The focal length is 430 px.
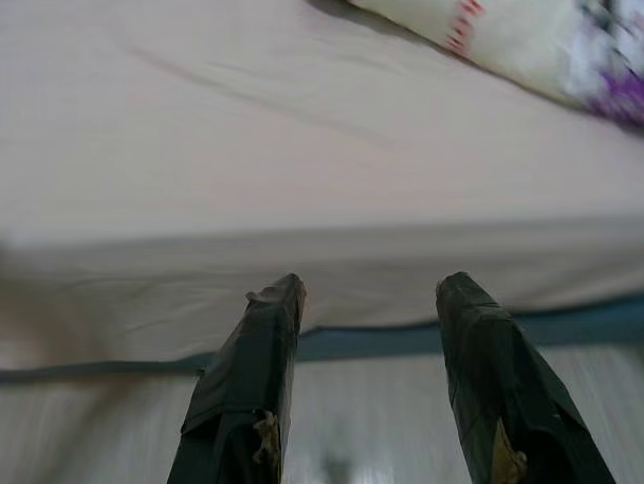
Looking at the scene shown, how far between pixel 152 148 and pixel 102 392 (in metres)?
0.58

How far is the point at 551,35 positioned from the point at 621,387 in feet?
2.25

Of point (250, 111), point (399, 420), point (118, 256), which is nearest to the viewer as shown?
point (118, 256)

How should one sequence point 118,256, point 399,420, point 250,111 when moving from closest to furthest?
point 118,256 < point 250,111 < point 399,420

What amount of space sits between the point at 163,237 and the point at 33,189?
14.7 cm

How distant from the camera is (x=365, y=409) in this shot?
75.2cm

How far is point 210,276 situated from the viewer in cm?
43.4

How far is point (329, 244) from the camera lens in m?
0.42

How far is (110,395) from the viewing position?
2.686 feet

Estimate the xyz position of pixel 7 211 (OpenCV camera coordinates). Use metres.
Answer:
(-0.303, -0.030, 0.418)

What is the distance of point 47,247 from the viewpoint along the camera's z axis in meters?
0.41

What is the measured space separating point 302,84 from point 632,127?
14.27 inches

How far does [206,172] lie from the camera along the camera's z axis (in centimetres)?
44.5

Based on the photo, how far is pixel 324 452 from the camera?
712 mm

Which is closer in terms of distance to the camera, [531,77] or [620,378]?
[531,77]

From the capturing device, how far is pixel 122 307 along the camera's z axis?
467mm

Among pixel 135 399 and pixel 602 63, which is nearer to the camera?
pixel 602 63

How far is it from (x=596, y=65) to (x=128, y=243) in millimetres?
498

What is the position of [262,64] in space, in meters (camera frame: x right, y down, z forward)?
(-0.073, -0.218, 0.529)

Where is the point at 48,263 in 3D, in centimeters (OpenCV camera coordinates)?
(-26.0, 2.0, 41.1)

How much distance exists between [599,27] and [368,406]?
0.63 m

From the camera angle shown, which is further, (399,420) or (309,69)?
(399,420)

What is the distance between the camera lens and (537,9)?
1.504 feet
